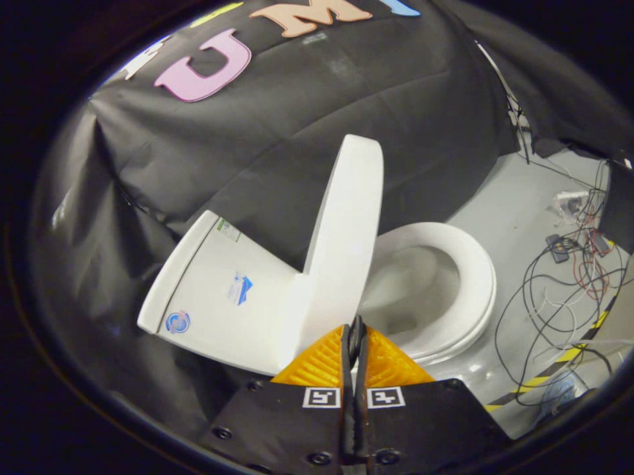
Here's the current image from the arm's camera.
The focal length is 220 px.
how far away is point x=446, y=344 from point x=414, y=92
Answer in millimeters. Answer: Roughly 833 mm
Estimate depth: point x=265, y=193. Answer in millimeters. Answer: Roughly 701 mm
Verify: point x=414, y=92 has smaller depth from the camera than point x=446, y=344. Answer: No
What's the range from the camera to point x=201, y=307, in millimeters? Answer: Roughly 362 mm
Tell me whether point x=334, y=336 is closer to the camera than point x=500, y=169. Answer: Yes
